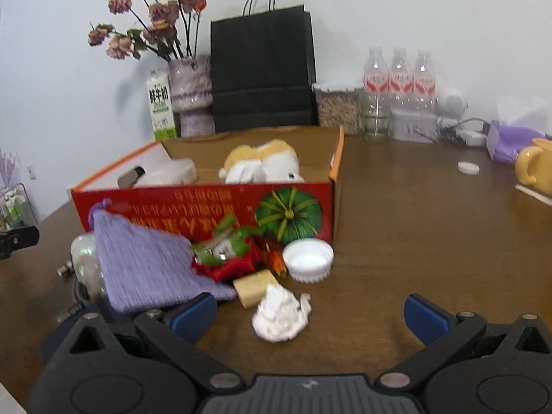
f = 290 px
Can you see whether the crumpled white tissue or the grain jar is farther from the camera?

the grain jar

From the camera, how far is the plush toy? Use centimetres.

34.9 cm

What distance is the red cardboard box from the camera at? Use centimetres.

25.2 cm

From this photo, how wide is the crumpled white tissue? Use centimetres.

3.6 cm

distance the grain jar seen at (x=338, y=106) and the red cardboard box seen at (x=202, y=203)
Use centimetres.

49.2 cm

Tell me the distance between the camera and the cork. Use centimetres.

21.6 cm

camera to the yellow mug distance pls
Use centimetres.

34.9 cm

